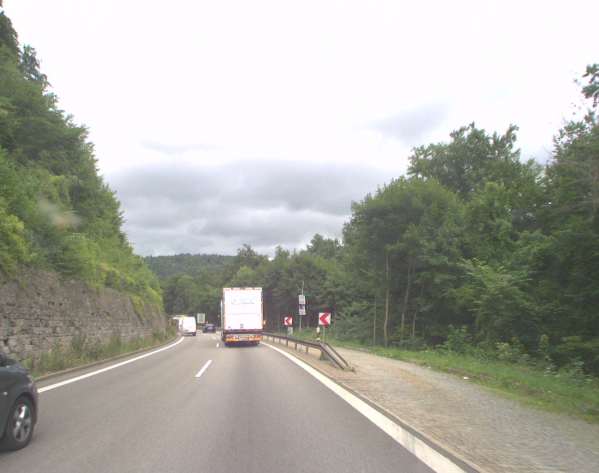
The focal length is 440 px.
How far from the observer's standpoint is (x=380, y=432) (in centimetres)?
611

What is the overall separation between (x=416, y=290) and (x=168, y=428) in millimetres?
30134

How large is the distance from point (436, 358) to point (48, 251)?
1864 cm

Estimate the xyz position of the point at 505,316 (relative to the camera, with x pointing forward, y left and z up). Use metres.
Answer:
(24.08, -10.72, -4.24)

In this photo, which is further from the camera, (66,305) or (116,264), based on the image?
(116,264)

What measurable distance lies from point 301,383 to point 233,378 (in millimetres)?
2429

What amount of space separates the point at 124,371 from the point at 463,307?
89.5 ft

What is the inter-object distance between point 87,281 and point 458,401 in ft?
61.8

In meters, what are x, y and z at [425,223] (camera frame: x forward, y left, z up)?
(31.95, -8.50, 0.64)

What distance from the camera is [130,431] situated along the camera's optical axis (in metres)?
5.77

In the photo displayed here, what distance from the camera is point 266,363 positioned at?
54.8ft

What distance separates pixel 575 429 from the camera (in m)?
7.37

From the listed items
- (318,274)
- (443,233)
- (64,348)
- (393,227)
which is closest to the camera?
(64,348)

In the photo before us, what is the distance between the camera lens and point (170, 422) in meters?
6.39

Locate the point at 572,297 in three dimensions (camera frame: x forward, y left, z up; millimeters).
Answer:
(25617, -14845, -3448)

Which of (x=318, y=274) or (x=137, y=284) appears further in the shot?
(x=318, y=274)

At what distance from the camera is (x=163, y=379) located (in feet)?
39.3

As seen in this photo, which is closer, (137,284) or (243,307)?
(243,307)

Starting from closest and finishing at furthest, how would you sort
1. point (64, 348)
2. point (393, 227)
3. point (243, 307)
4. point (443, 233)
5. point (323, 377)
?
point (323, 377) → point (64, 348) → point (243, 307) → point (443, 233) → point (393, 227)

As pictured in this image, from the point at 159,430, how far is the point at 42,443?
156 centimetres

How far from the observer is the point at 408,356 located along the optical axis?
24353mm

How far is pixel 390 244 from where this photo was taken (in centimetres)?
3653

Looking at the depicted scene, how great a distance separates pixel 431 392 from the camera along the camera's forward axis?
35.0 ft
